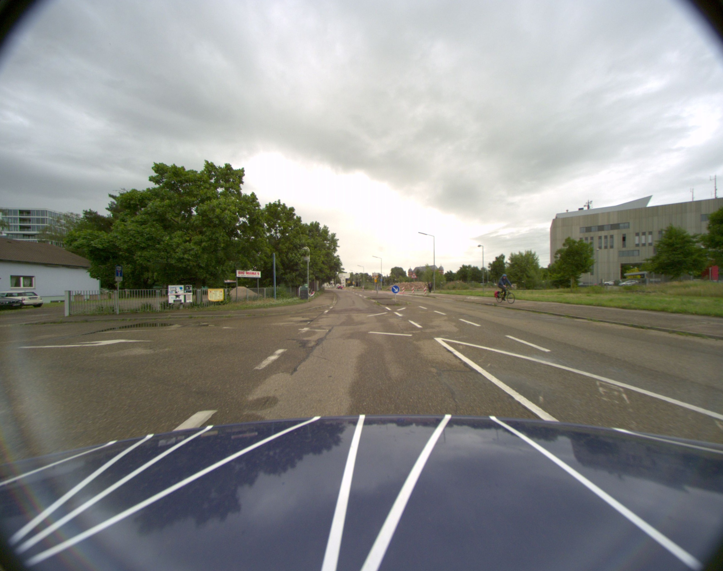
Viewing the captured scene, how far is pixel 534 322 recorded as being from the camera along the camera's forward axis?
10.0 metres

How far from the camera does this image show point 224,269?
16.7 meters

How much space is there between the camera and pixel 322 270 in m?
34.9

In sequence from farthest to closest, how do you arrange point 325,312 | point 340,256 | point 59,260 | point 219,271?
point 340,256 > point 59,260 > point 219,271 > point 325,312

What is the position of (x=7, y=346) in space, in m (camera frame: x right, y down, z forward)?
(-10.86, 1.79, 7.77)

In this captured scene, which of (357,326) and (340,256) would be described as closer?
(357,326)

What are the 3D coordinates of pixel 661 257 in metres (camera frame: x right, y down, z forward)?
(39.97, -4.15, 34.02)

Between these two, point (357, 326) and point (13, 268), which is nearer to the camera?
point (357, 326)

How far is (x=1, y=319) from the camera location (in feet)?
49.5

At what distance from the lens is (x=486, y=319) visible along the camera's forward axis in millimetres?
11031

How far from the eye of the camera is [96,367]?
5.61m

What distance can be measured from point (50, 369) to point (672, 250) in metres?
56.6

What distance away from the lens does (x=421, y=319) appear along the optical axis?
11495mm

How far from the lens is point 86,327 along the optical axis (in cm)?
1137

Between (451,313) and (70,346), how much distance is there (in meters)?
14.7

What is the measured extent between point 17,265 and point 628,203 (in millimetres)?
132103

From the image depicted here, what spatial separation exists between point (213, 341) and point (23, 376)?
354 centimetres

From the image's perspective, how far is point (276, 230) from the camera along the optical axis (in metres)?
25.6

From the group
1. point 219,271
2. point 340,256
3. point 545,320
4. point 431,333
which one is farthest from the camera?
point 340,256

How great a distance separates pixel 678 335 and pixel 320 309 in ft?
50.1

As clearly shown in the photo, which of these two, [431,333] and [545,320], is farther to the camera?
[545,320]

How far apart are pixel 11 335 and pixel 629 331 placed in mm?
21801

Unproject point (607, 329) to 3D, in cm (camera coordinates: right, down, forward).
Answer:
(782, 132, 810)
